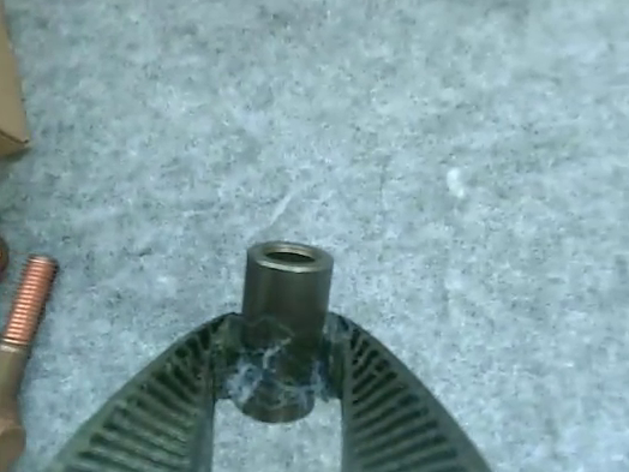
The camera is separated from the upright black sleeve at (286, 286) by 10.6 centimetres.
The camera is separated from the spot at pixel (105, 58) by 18.5 centimetres.
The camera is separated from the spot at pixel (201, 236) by 17.2 centimetres.
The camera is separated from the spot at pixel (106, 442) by 8.5 centimetres.
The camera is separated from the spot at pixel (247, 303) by 11.1 centimetres.
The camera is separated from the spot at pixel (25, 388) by 17.1 centimetres.
